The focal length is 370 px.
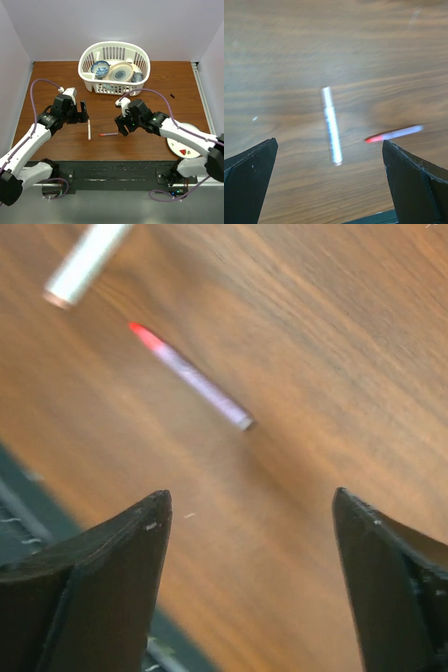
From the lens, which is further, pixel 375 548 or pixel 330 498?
pixel 330 498

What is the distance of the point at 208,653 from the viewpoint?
0.281 metres

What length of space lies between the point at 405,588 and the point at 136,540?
0.234ft

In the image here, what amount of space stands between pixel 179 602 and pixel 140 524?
19.4cm

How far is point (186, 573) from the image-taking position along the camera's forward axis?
276mm

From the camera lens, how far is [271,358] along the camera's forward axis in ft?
0.809

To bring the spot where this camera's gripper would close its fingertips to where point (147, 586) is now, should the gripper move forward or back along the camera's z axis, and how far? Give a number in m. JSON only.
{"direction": "back", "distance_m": 0.032}

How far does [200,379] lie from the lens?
249 millimetres

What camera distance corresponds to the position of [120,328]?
10.35 inches

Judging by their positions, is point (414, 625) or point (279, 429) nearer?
point (414, 625)

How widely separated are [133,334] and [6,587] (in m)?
0.233

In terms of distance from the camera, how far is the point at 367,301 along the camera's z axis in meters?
0.232

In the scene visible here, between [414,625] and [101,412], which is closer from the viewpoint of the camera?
[414,625]

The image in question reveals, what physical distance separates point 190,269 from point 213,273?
0.051 feet

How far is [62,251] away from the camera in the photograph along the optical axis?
26.4 cm

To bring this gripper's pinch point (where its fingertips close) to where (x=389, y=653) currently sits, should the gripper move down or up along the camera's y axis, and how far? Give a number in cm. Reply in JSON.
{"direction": "down", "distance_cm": 2.8}

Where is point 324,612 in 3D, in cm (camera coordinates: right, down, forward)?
(7.3, 12.0, 26.0)

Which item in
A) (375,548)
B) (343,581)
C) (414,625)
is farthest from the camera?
(343,581)

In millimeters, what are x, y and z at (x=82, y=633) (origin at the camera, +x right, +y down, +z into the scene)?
(-28, 37, 75)

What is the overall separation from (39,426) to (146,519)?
0.205m

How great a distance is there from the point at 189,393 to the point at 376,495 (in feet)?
0.484

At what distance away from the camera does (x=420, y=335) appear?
0.228m

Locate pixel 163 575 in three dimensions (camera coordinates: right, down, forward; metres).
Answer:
(-0.045, 0.096, 0.279)

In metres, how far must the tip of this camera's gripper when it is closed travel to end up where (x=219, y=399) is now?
0.113

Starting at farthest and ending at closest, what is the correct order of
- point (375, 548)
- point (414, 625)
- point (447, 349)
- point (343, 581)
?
point (343, 581) > point (447, 349) > point (375, 548) > point (414, 625)

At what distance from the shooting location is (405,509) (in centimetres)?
24.2

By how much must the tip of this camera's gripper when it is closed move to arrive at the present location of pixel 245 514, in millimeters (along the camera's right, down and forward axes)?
(4, 27, 114)
